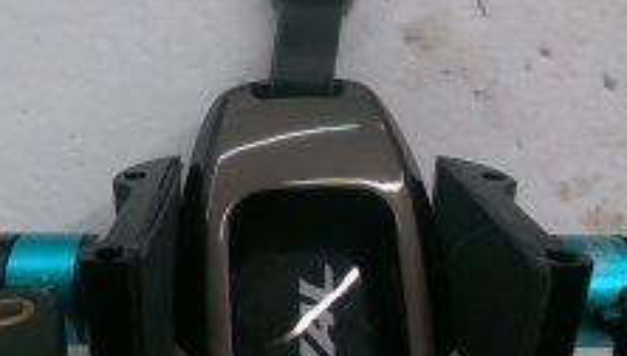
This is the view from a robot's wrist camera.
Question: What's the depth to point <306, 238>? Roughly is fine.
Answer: 4 inches

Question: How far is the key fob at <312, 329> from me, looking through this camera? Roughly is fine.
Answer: 3 inches

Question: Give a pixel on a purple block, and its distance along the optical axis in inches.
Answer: no purple block visible

